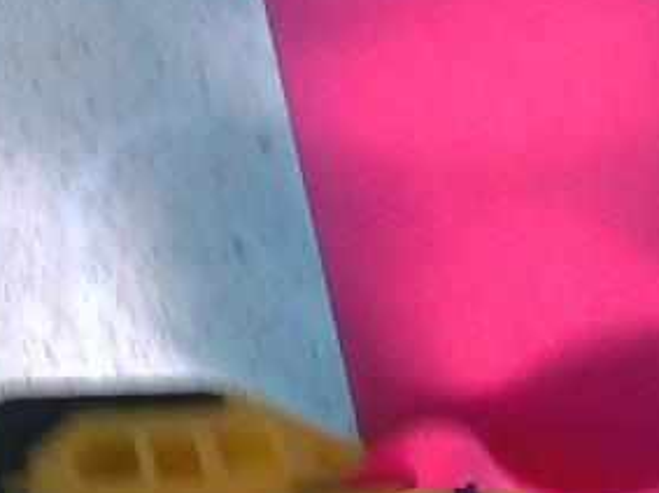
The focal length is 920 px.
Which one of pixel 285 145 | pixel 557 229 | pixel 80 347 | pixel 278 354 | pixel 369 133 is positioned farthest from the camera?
pixel 80 347

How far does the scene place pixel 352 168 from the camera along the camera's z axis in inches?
6.30

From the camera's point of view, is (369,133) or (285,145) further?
(285,145)

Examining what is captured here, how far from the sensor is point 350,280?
0.553 ft

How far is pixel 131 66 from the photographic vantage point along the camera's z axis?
217 mm

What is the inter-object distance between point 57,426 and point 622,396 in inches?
3.52

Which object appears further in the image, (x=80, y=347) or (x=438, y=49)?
(x=80, y=347)

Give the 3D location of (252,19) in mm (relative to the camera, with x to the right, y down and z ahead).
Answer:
(-14, -44, 176)

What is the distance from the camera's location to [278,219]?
0.18 meters

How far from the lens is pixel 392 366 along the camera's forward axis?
16.5cm

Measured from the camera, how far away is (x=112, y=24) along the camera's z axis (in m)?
0.22

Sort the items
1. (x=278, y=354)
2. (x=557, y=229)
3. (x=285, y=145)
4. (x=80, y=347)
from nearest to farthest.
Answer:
(x=557, y=229) → (x=285, y=145) → (x=278, y=354) → (x=80, y=347)

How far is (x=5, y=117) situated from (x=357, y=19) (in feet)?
0.55

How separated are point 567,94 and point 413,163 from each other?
34mm

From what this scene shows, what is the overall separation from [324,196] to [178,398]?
4.4cm

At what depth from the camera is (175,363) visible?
0.771 ft

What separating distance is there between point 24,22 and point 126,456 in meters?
0.15

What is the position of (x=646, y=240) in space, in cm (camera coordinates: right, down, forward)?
(4.2, -0.1, 11.6)

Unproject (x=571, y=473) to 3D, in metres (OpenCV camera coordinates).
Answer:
(0.036, 0.034, 0.134)

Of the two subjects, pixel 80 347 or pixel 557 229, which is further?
pixel 80 347

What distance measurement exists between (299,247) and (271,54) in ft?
0.12

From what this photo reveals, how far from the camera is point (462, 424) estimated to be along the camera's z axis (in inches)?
6.01

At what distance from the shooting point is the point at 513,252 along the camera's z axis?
135 millimetres
